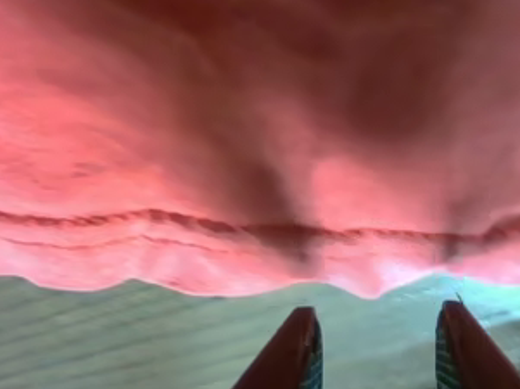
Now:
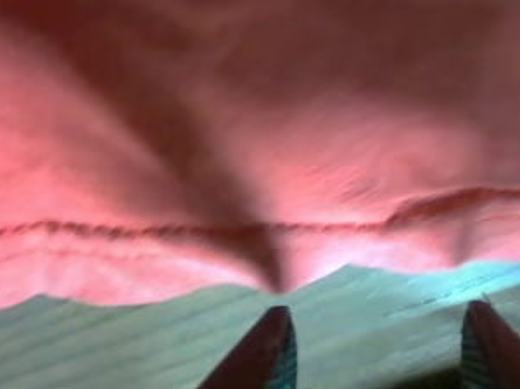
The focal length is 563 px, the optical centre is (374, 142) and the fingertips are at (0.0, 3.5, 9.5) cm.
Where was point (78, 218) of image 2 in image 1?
[183, 210]
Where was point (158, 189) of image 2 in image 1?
[265, 188]
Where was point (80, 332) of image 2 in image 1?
[158, 318]
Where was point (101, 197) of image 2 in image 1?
[208, 192]
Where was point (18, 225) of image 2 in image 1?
[126, 212]
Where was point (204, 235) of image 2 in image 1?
[304, 235]
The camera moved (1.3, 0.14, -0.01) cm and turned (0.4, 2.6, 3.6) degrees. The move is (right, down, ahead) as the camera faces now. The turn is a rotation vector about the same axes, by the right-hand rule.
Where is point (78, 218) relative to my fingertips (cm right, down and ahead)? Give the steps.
Match in image 1: (183, 210)
Lens distortion: small
Corrected for the turn = (183, 210) rotated by (-0.4, -2.6, -3.6) degrees = (159, 228)
Disparity in x = 159 − 78 = 81 px
Pixels from centre = 159 − 374 = -215 px
Depth = (focal length × move right − pixels from centre × move ahead) / disparity = (563 × 1.3 − (-215) × (-0.01)) / 81 = (731.9 − 2.15) / 81 = 729.75 / 81 = 9.0 cm
Right of the camera = (x − centre x) × depth / focal length = (78 − 374) × 9.0 / 563 = -4.7 cm
Down from the camera = (y − centre y) × depth / focal length = (218 − 142) × 9.0 / 563 = 1.2 cm
Offset = (right, down, depth) − fingertips = (-4.7, 1.2, 9.0) − (0.0, 3.5, 9.5) = (-4.7, -2.3, -0.5) cm
If I closed now, would that point be between the fingertips? no
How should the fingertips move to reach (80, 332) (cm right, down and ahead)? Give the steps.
Match in image 1: (158, 318)
Lens distortion: small
Corrected for the turn = (158, 318) rotated by (-0.4, -2.6, -3.6) degrees = (140, 340)
Disparity in x = 140 − 80 = 60 px
Pixels from centre = 140 − 374 = -234 px
Depth = (focal length × move right − pixels from centre × move ahead) / disparity = (563 × 1.3 − (-234) × (-0.01)) / 60 = (731.9 − 2.34) / 60 = 729.56 / 60 = 12.2 cm
Right of the camera ≈ -6.5 cm
Down from the camera ≈ 4.2 cm
Offset = (right, down, depth) − fingertips = (-6.5, 4.2, 12.2) − (0.0, 3.5, 9.5) = (-6.5, 0.7, 2.7) cm
If I closed now, would that point be between the fingertips? no
